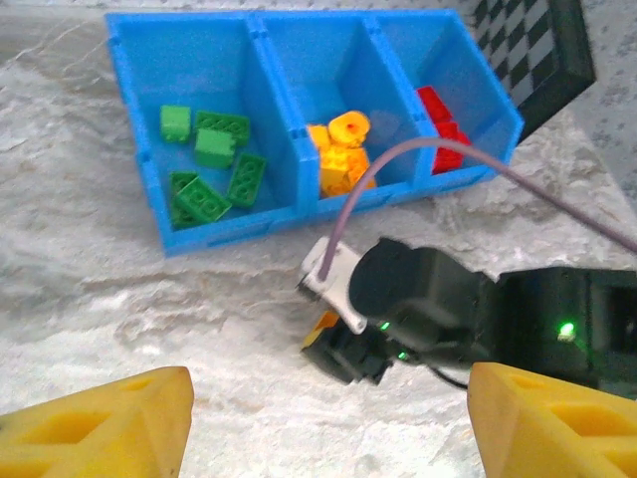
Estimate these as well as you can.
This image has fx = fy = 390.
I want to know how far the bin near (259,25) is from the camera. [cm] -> 43.8 centimetres.
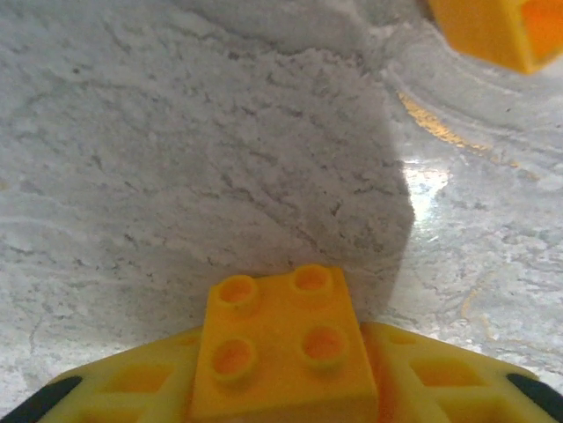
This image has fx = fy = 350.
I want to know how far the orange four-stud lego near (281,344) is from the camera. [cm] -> 6.5 centimetres.
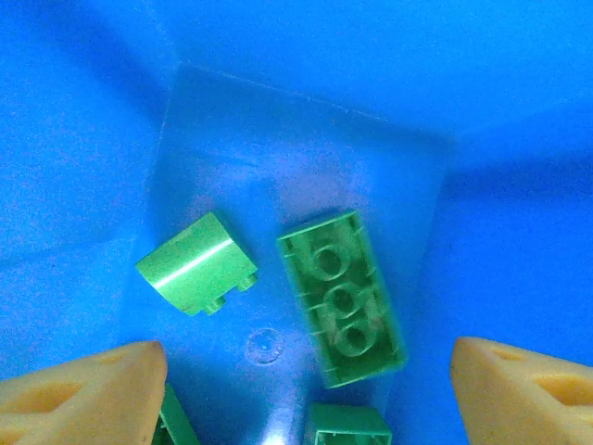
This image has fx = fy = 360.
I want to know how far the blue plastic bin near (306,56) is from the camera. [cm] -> 11.5 centimetres.
